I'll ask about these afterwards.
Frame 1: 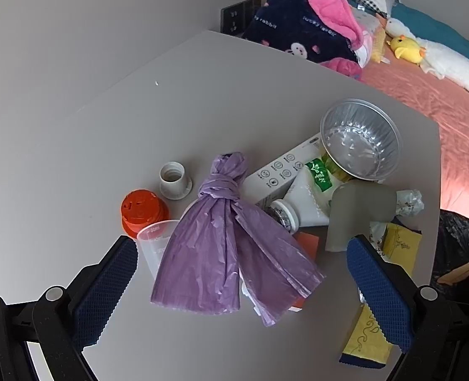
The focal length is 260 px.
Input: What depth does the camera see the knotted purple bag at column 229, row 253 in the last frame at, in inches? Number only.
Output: 7.0
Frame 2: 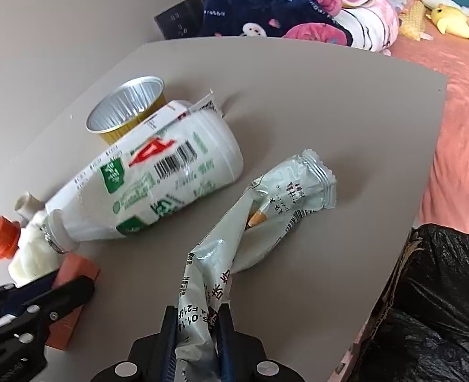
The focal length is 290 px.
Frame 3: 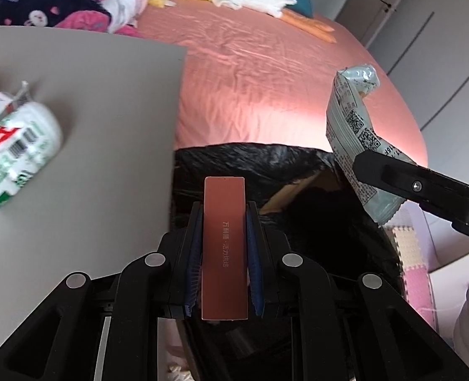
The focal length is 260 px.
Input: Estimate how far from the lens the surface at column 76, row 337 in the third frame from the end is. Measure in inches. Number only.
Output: 2.2
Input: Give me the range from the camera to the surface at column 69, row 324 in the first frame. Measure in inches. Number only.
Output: 2.3
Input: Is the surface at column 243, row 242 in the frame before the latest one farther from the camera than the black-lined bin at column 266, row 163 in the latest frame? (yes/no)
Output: no
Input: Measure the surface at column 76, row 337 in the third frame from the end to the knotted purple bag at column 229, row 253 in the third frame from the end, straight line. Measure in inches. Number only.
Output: 5.1
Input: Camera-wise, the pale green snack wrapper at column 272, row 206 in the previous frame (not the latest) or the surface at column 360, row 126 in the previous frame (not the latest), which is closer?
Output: pale green snack wrapper at column 272, row 206 in the previous frame (not the latest)
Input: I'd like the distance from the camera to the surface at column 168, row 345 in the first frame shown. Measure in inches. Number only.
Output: 7.0
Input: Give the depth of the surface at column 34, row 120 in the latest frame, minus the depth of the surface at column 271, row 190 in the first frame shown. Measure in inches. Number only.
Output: -2.9
